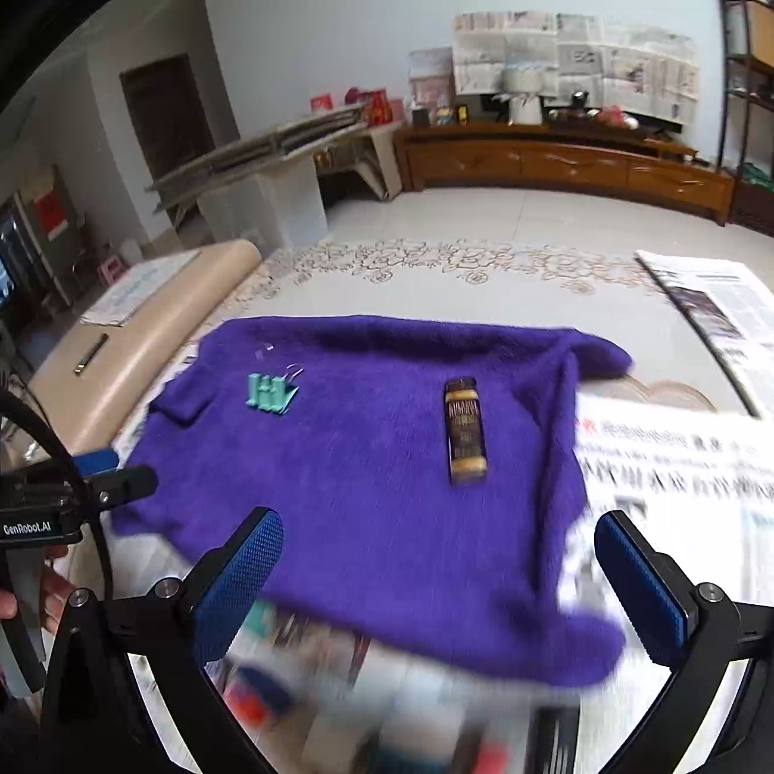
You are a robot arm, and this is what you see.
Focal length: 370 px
I'd like to know the width of the brown patterned bar at (x=465, y=429). (in mm) Digits only.
Answer: 23
What depth does the camera see the brown patterned bar at (x=465, y=429) at (mm)? Digits only.
Answer: 234
